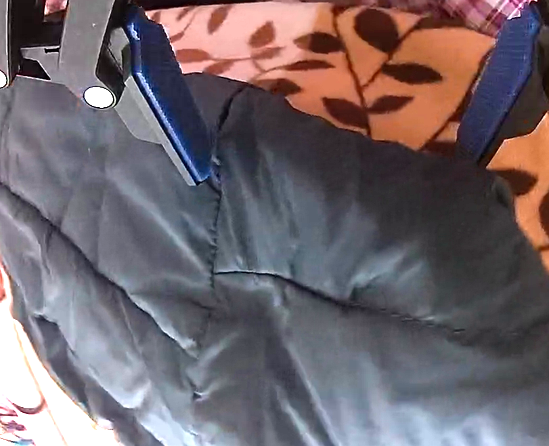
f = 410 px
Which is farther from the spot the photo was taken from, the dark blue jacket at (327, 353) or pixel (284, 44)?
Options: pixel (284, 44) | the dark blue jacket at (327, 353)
pixel (284, 44)
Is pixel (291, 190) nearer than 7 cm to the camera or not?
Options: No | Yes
No
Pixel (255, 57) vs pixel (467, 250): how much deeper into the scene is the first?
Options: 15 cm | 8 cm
15 cm
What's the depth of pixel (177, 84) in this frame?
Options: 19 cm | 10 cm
10 cm
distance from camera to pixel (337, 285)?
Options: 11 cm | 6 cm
11 cm
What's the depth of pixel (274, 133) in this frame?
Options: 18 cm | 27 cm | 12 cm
12 cm
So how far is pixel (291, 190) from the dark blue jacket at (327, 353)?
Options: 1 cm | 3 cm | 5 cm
5 cm
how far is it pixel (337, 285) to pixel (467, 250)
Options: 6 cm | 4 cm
4 cm
